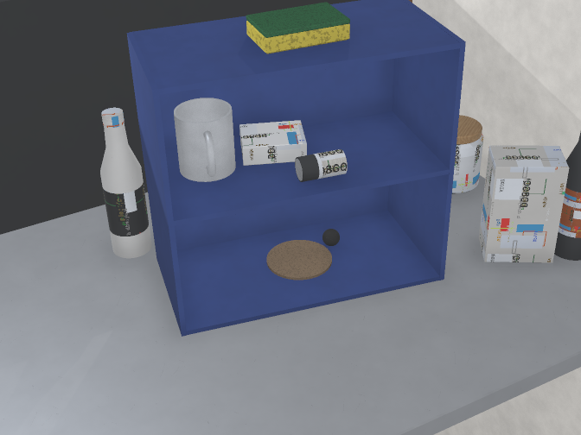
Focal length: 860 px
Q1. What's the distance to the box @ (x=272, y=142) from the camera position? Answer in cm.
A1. 115.3

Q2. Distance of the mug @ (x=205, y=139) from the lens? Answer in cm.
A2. 107.1

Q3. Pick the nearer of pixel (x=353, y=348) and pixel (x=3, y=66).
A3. pixel (x=353, y=348)

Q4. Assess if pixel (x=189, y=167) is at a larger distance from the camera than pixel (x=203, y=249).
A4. no

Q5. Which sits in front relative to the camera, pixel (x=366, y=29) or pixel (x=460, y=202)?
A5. pixel (x=366, y=29)

